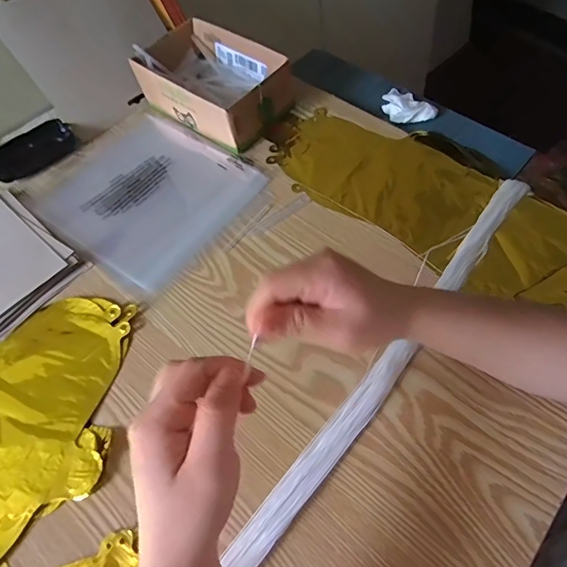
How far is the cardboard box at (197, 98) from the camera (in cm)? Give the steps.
Edges: (135, 50), (274, 119)
Actual span ≈ 21.2 cm
Apparent span = sqrt((274 - 135)^2 + (119 - 50)^2) = 155 px
Focal length ≈ 430 px
Distance from the camera = focal length * actual span / apparent span = 430 * 21.2 / 155 = 58.8 cm
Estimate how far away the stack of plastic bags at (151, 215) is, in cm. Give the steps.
Edges: (208, 141), (90, 259)
Actual span ≈ 21.3 cm
Apparent span = sqrt((208 - 90)^2 + (259 - 141)^2) = 167 px
Distance from the camera = focal length * actual span / apparent span = 430 * 21.3 / 167 = 54.8 cm
